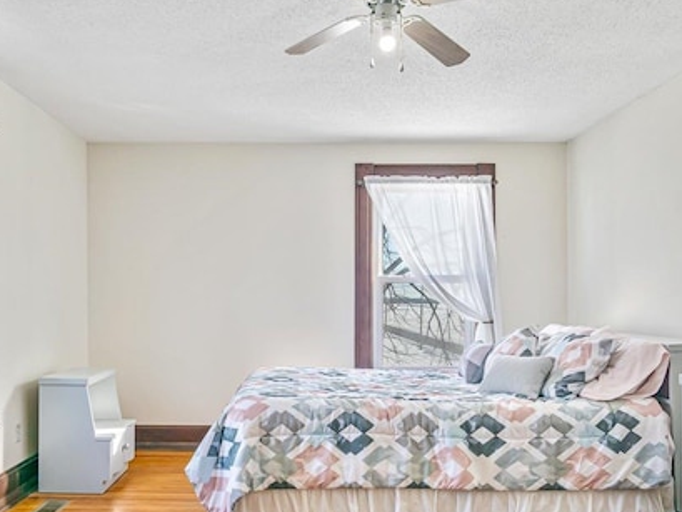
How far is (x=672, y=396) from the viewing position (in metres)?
2.95

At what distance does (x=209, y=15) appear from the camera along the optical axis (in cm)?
273

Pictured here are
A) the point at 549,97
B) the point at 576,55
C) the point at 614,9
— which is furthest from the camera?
the point at 549,97

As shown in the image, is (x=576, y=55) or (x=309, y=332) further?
(x=309, y=332)

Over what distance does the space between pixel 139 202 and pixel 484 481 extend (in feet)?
11.2

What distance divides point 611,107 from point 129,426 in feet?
12.8

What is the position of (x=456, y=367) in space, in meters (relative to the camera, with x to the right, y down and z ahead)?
(0.90, 0.89, 4.75)

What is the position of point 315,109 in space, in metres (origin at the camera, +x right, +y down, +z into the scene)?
(-0.17, -0.95, 4.06)

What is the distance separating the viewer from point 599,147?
446 centimetres

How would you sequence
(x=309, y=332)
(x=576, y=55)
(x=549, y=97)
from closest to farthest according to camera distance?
1. (x=576, y=55)
2. (x=549, y=97)
3. (x=309, y=332)

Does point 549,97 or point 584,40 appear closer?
point 584,40

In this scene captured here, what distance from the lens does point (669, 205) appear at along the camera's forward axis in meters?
3.60

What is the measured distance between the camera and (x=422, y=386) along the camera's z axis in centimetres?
359

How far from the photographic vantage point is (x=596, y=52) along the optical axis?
3233mm

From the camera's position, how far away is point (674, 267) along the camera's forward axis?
3.52 m

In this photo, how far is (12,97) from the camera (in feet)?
11.9

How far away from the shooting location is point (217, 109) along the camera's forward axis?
4.03m

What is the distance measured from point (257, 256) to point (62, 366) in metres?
1.67

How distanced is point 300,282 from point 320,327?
1.30ft

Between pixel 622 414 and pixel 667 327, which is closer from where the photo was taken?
pixel 622 414

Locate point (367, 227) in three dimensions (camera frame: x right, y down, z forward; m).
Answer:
(0.21, -0.22, 4.89)

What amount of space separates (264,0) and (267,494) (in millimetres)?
2194

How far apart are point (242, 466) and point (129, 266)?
2.58 metres
